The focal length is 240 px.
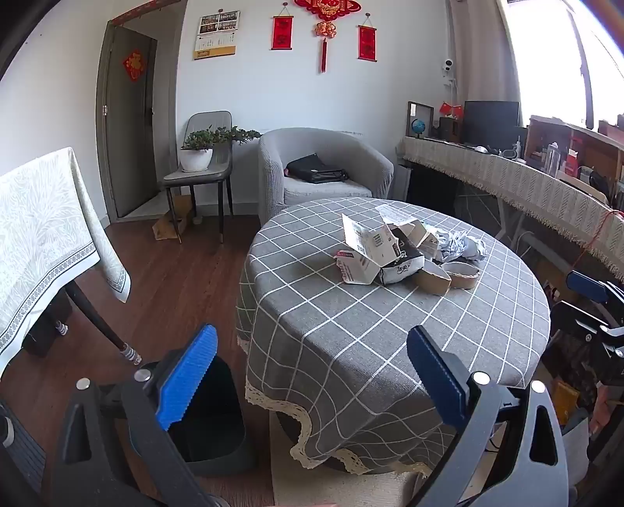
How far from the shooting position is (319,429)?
0.665 feet

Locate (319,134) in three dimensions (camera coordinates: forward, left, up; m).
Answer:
(1.489, -0.068, 0.852)

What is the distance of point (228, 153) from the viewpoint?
4.678ft

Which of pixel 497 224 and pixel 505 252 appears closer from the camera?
pixel 505 252

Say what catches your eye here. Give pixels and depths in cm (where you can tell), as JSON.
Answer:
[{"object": "pale cloth", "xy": [39, 241]}, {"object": "potted plant", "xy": [199, 151], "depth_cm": 121.3}, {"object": "grey checked cloth", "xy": [351, 351], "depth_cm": 17.9}, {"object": "black bin", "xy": [210, 421], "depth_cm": 51.0}, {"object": "grey armchair", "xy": [367, 164], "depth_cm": 125.9}, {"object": "long draped desk", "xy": [507, 183], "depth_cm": 72.1}]

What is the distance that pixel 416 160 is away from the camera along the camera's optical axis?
1459 mm

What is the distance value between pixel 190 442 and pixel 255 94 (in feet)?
6.182

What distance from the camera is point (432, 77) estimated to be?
4.358ft

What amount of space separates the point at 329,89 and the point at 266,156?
0.884 metres

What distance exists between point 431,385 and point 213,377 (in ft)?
1.667

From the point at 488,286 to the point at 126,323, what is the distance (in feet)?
3.841

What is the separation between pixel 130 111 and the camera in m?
1.563

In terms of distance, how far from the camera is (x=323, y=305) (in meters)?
0.226

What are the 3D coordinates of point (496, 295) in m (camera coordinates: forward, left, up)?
(0.242, -0.244, -0.048)

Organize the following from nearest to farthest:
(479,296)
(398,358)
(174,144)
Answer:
(398,358) < (479,296) < (174,144)

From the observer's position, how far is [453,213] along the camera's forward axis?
5.417ft

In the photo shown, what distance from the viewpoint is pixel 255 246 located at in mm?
319

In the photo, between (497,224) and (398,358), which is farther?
(497,224)
